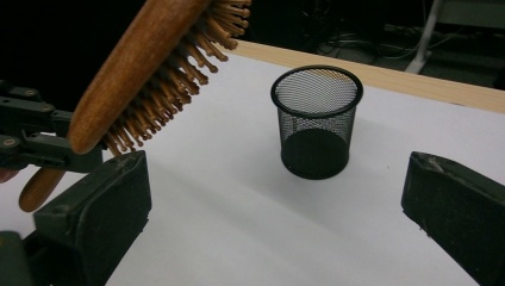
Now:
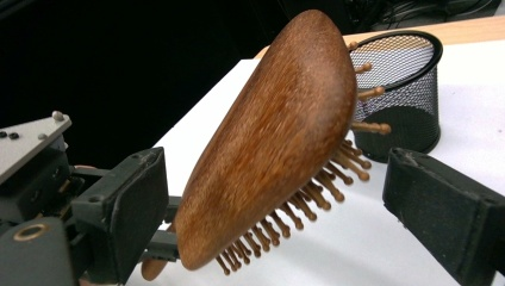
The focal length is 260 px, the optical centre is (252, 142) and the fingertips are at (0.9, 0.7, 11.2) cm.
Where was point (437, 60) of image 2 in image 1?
[357, 102]
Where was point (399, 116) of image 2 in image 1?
[320, 138]
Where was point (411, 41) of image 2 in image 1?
[342, 78]
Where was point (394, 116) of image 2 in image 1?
[317, 137]
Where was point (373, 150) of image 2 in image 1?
[293, 164]
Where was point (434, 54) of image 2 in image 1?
[355, 96]
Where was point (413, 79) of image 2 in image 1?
[336, 113]
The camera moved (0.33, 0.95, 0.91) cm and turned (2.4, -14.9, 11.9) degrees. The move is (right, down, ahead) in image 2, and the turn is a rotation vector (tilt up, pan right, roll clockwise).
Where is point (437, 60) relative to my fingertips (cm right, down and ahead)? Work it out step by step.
In image 1: (357, 102)
Lens distortion: small
Without the rotation = (357, 102) rotated by (-2.4, 14.9, -11.9) degrees = (434, 76)
Parallax in y = 76 − 60 = 16 px
Pixels from centre = 76 − 142 = -66 px
Depth = (focal length × move down − pixels from centre × move ahead) / parallax = (260 × 0.95 − (-66) × 0.91) / 16 = (247 − (-60.06)) / 16 = 307.06 / 16 = 19.2 cm
Right of the camera ≈ 13.9 cm
Down from the camera ≈ -6.2 cm
From the fingertips = (right, down, depth) − fingertips = (13.9, -6.2, 19.2) − (0.9, 0.7, 11.2) = (13.0, -6.9, 8.0) cm
Between the fingers? no
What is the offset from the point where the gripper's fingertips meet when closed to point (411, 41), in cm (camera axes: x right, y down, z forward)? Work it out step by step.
In image 1: (342, 78)
Lens distortion: small, but there's too little parallax to triangulate reliably
Estimated depth ≈ 23.2 cm
Right of the camera ≈ 14.4 cm
Down from the camera ≈ -9.2 cm
From the fingertips = (right, down, depth) − fingertips = (14.4, -9.2, 23.2) − (0.9, 0.7, 11.2) = (13.5, -9.9, 12.0) cm
Between the fingers? no
